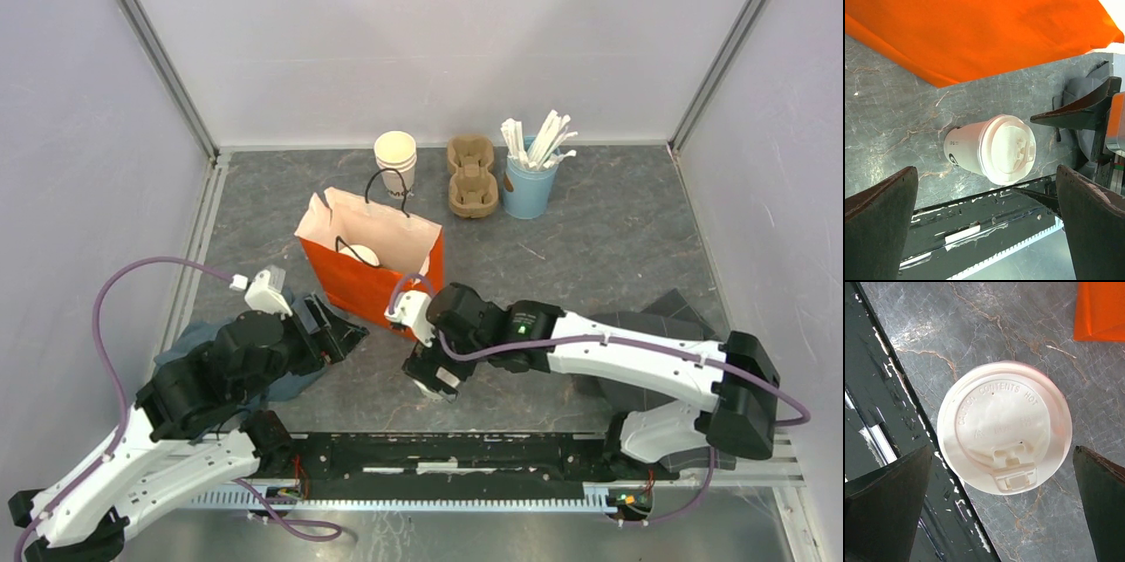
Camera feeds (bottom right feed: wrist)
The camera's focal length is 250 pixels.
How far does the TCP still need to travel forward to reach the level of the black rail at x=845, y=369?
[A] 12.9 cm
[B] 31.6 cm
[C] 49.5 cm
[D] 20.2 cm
A
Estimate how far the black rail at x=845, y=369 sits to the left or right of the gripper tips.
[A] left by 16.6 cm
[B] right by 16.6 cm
A
